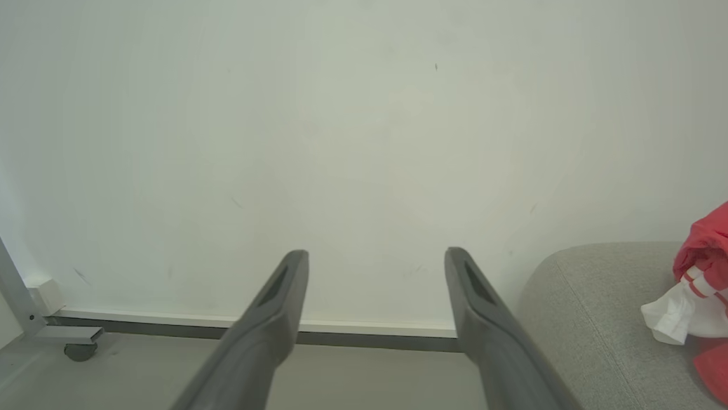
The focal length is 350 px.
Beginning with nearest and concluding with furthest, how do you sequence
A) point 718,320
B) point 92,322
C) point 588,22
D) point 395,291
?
point 718,320, point 588,22, point 395,291, point 92,322

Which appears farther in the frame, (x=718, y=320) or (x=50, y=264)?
(x=50, y=264)

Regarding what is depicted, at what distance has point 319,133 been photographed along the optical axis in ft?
2.02

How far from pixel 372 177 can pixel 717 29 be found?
569 mm

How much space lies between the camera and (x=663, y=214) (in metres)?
0.56

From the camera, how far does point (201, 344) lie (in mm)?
837

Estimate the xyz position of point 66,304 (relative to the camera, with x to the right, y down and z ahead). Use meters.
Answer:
(-0.745, 0.249, 0.864)

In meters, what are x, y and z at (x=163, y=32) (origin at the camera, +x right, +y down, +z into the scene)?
(-0.337, -0.289, 0.598)

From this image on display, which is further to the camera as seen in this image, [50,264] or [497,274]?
[50,264]

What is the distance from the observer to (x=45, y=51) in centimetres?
64.5

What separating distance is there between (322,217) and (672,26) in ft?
2.10

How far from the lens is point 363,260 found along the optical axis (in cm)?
69.8

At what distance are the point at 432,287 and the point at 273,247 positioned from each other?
340 millimetres

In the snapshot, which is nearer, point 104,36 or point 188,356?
point 104,36

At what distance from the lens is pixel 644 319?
0.974 feet

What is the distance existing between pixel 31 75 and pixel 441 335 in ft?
3.15

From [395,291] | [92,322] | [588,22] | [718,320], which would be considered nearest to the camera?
[718,320]

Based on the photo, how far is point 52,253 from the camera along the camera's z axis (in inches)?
32.04

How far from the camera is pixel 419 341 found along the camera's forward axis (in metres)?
0.75

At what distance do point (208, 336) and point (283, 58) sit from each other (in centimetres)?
67.3

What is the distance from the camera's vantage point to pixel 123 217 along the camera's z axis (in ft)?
2.46

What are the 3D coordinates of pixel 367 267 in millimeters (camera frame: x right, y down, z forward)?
(7, 129, 702)

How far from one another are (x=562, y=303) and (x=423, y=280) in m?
0.31
